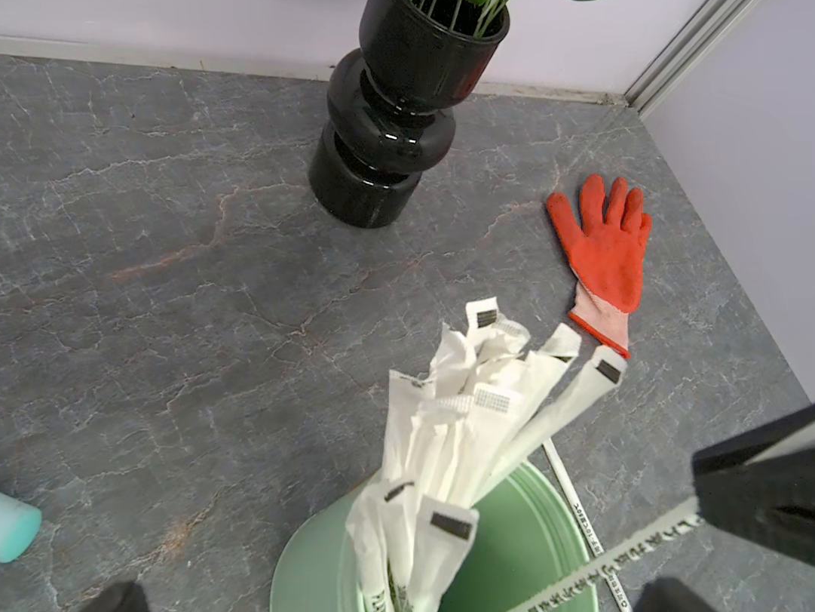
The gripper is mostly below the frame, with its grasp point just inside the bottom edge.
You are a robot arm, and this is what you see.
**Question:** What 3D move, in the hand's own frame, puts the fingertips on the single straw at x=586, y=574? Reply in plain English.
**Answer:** Move 6.5 centimeters right, 5.5 centimeters down and 5.0 centimeters forward.

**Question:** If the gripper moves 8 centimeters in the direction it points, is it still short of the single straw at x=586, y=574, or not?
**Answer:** no

